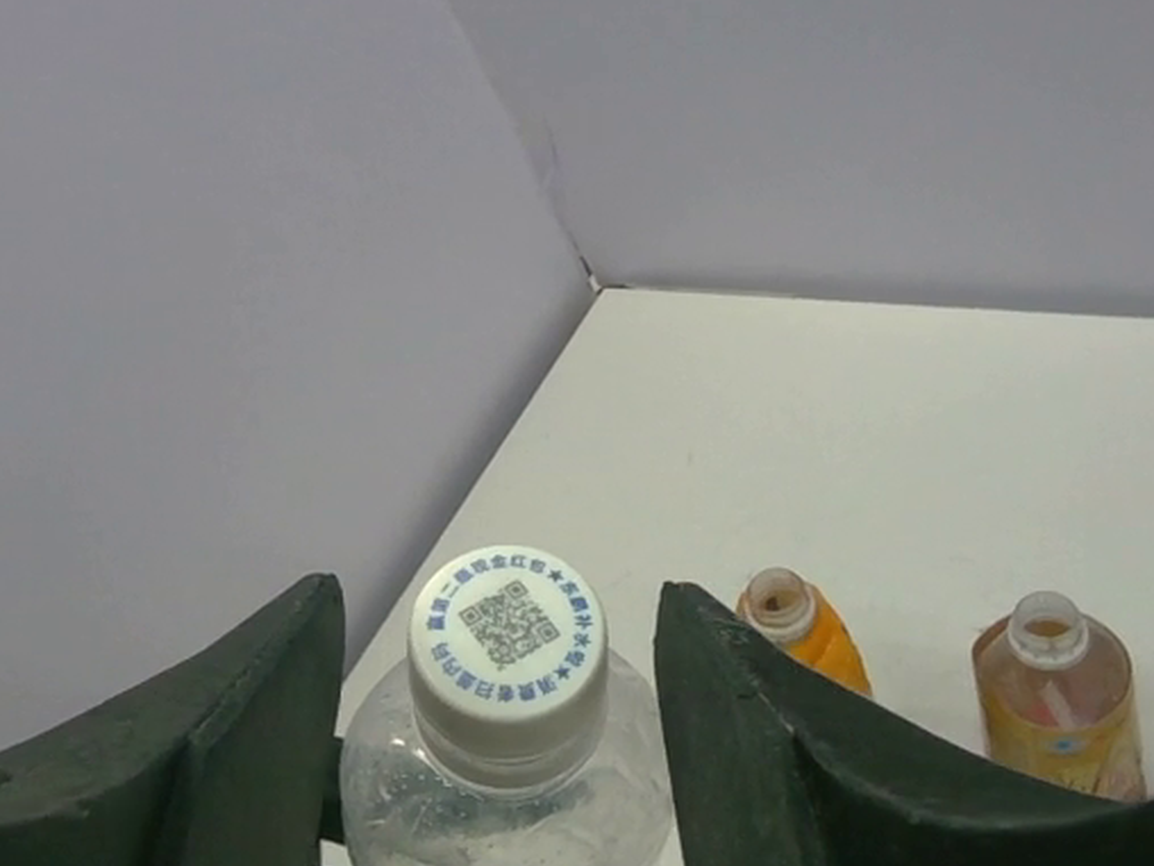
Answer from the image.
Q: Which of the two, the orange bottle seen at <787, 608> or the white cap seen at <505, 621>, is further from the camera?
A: The orange bottle.
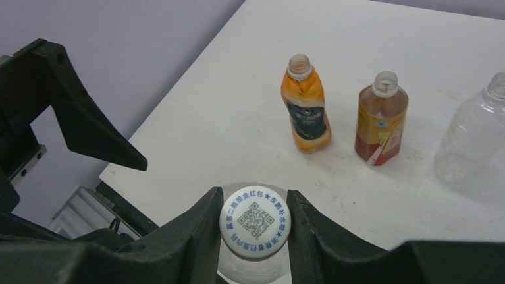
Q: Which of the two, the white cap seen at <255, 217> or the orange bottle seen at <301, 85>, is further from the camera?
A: The orange bottle.
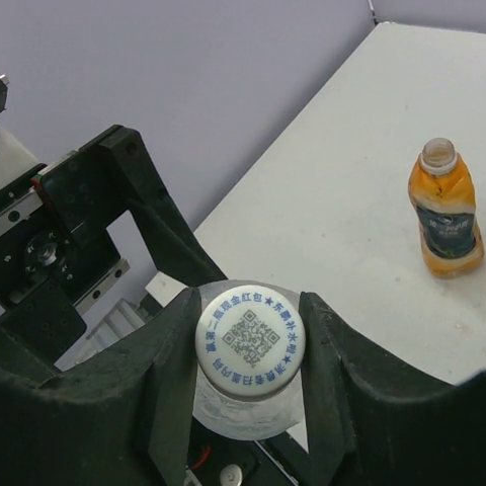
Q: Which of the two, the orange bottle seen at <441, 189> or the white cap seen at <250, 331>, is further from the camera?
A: The orange bottle.
